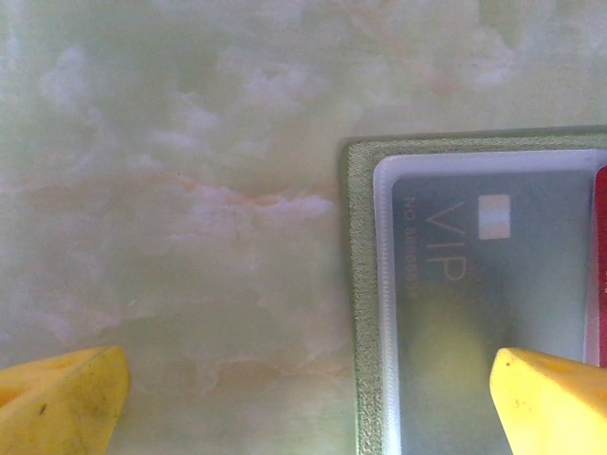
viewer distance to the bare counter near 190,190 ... 9 centimetres
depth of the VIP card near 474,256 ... 10 centimetres
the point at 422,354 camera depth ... 10 centimetres
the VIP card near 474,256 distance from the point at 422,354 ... 3 centimetres
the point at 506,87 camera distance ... 10 centimetres
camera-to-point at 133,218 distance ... 9 centimetres
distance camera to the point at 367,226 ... 10 centimetres
